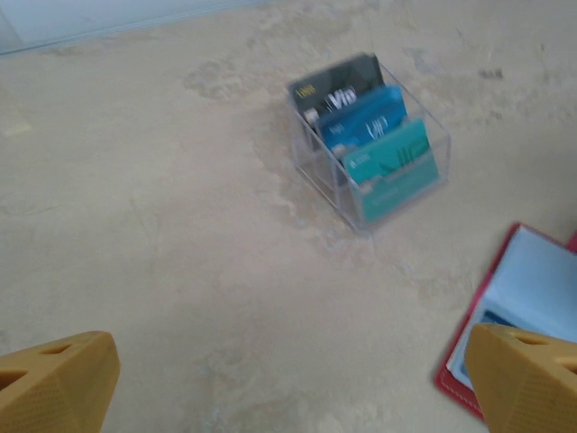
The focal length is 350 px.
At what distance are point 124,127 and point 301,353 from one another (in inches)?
11.27

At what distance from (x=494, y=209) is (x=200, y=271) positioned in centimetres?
25.5

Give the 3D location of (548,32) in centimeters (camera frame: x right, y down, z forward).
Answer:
(35.1, -24.1, 46.3)

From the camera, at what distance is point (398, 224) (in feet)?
0.973

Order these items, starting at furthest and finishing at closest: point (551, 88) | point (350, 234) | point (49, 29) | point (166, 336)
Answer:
point (49, 29)
point (551, 88)
point (350, 234)
point (166, 336)

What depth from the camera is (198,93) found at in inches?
15.55

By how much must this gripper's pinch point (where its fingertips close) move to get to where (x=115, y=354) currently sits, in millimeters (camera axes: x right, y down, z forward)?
(-47, 4, 2)

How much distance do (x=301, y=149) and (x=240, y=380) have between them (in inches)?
8.19

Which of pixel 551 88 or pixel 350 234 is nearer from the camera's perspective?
pixel 350 234

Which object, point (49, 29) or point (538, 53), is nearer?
point (538, 53)

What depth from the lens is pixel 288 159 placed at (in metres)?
0.339

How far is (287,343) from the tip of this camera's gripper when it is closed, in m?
0.159

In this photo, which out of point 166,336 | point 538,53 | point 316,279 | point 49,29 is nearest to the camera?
point 166,336

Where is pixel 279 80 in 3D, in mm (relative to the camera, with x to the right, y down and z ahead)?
(-6, -155, 407)

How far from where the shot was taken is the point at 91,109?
0.382 meters

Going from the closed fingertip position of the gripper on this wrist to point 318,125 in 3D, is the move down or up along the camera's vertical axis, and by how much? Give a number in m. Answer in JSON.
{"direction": "up", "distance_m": 0.104}

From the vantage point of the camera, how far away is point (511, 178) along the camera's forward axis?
0.324 metres

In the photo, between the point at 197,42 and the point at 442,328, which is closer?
the point at 442,328

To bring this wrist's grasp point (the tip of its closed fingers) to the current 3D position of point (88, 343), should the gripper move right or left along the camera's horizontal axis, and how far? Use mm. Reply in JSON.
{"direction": "left", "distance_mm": 48}

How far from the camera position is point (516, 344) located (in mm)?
77

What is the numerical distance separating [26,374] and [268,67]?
411 mm

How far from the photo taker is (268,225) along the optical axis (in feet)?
0.971

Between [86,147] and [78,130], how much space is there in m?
0.030

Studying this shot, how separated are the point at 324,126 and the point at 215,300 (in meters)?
0.158

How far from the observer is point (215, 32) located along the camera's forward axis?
467mm

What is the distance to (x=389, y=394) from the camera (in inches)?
8.82

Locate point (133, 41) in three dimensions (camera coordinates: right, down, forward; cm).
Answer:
(-19.8, -22.5, 45.6)
